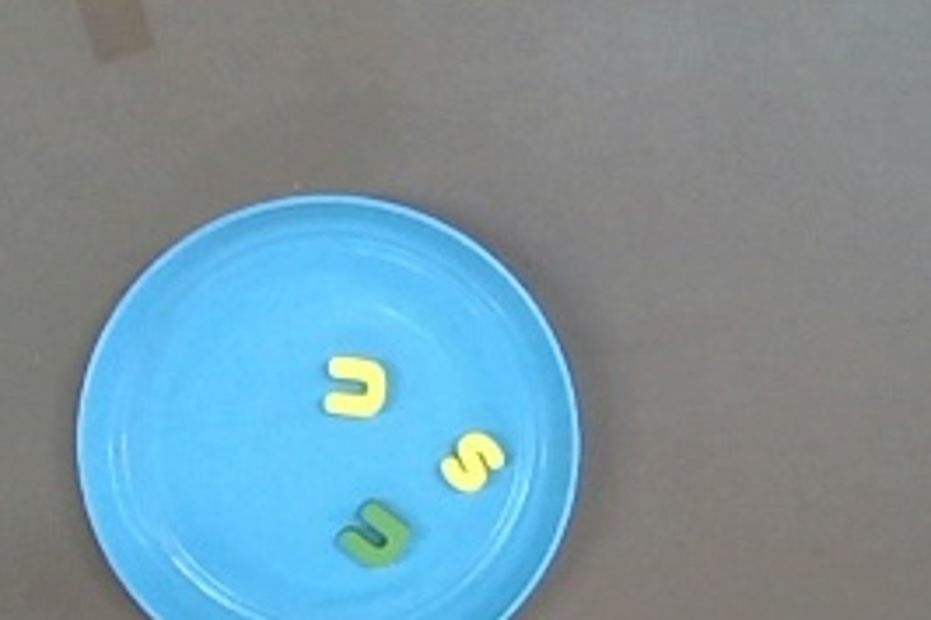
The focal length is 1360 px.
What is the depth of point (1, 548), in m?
0.564
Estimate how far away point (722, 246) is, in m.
0.550
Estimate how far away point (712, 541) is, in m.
0.573
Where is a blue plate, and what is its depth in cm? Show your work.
Location: (222, 481)
Edges: (78, 443), (579, 443)
Size in pixels = 579 - 78 = 501 px
Actual size ≈ 19.8 cm
Depth = focal length × actual size / size in pixels = 1360 × 19.8 / 501 = 53.7 cm
